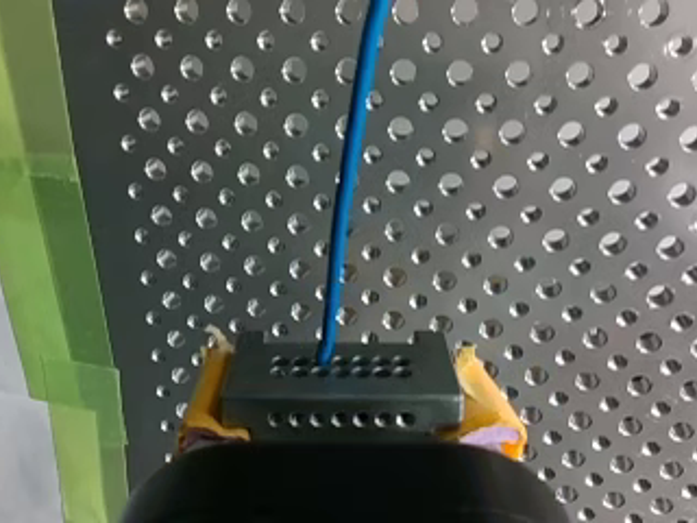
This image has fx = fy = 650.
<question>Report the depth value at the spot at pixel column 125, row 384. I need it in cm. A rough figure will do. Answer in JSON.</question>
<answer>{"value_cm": 32}</answer>
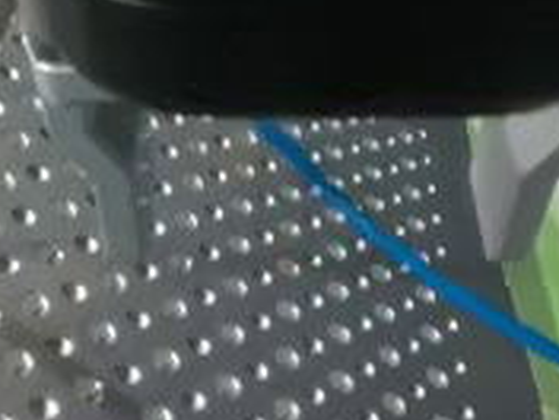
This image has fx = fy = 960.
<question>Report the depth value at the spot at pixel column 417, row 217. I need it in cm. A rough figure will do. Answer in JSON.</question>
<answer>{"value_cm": 40}</answer>
